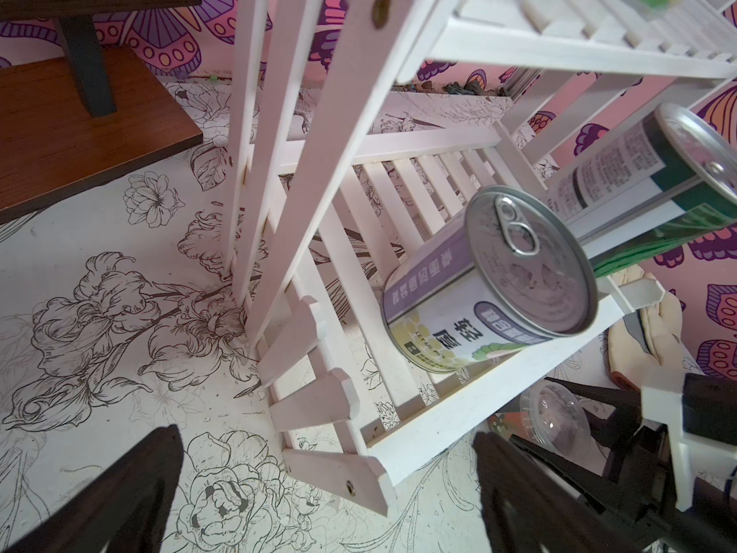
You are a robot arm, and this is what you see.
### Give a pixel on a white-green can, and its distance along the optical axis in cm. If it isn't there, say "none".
column 488, row 297, 14 centimetres

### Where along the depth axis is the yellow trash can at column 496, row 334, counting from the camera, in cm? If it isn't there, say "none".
none

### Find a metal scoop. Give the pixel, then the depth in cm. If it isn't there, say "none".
none

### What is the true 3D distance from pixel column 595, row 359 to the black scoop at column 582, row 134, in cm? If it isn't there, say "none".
none

